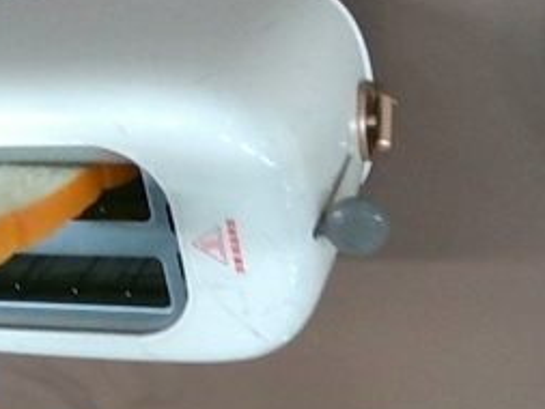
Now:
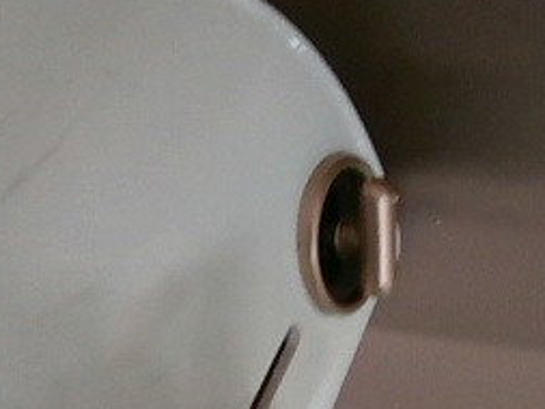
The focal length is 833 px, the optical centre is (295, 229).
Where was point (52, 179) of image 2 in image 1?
[287, 40]
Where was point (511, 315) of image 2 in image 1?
[414, 237]
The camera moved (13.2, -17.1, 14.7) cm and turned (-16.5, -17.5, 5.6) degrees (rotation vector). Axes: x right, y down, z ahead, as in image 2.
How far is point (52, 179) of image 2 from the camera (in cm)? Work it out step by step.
Same point in image 1: (287, 40)
Lens distortion: small
With the camera's turn undone = (287, 40) rotated by (16.5, 17.5, -5.6) degrees = (530, -267)
Shift in x = 530 - 52 = 478 px
Pixels from centre = 530 - 295 = 235 px
Depth = (focal length * move right - pixels from centre * move ahead) / shift = (833 * 13.2 - 235 * 14.7) / 478 = (10995.6 - 3454.5) / 478 = 7541.1 / 478 = 15.8 cm
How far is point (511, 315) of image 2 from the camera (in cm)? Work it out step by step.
Same point in image 1: (414, 237)
Lens distortion: small
With the camera's turn undone = (414, 237) rotated by (16.5, 17.5, -5.6) degrees = (696, -50)
Shift in y = -50 - 315 = -365 px
Pixels from centre = -50 - 229 = -279 px
Depth = (focal length * move down - pixels from centre * move ahead) / shift = (833 * (-17.1) - (-279) * 14.7) / (-365) = (-14244.3 - (-4101.3)) / (-365) = -10143 / (-365) = 27.8 cm
